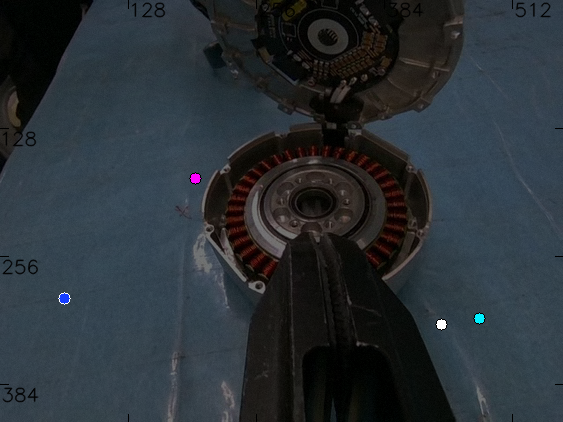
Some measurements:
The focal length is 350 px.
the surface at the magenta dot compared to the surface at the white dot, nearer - the surface at the white dot
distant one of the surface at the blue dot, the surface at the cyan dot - the surface at the blue dot
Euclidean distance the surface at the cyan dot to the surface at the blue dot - 19.3 centimeters
